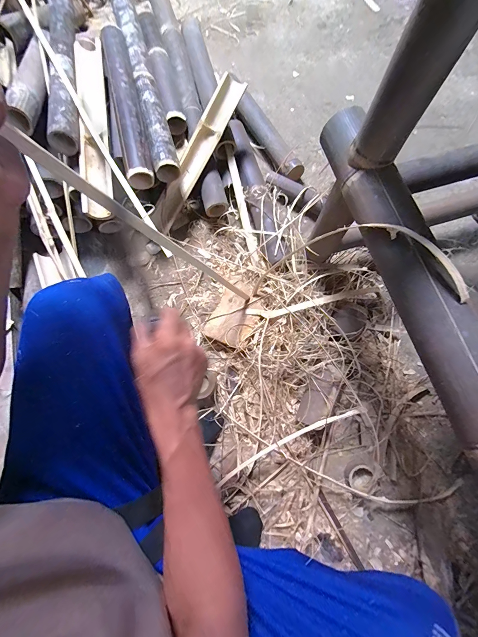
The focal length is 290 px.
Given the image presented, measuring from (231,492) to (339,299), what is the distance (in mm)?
507

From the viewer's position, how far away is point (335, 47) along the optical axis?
99.8cm

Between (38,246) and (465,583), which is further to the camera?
(38,246)

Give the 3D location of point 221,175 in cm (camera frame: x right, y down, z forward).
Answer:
(-4.9, -39.3, 78.9)

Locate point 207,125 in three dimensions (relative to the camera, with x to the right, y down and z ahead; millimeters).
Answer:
(-79, -489, 726)

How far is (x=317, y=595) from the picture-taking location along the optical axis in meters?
0.350

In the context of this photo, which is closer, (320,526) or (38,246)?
(320,526)

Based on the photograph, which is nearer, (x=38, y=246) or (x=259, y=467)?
(x=259, y=467)

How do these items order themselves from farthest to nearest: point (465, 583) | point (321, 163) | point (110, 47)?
1. point (321, 163)
2. point (110, 47)
3. point (465, 583)

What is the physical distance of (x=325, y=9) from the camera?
3.433 feet

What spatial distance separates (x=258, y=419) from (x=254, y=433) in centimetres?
3.3

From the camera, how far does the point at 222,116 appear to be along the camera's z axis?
0.721 metres

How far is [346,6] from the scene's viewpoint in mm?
1046

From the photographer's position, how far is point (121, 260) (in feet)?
2.618

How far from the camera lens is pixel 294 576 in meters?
0.372

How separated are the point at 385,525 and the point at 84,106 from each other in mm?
1165

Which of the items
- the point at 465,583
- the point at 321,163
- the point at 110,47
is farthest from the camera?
the point at 321,163

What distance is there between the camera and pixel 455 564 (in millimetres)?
592

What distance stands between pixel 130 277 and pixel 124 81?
468 mm

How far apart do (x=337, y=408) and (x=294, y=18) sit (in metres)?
1.340

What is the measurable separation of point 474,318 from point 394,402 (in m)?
0.376

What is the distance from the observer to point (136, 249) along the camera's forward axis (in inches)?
31.63

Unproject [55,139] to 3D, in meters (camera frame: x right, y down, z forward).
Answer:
(-0.393, -0.385, 0.614)
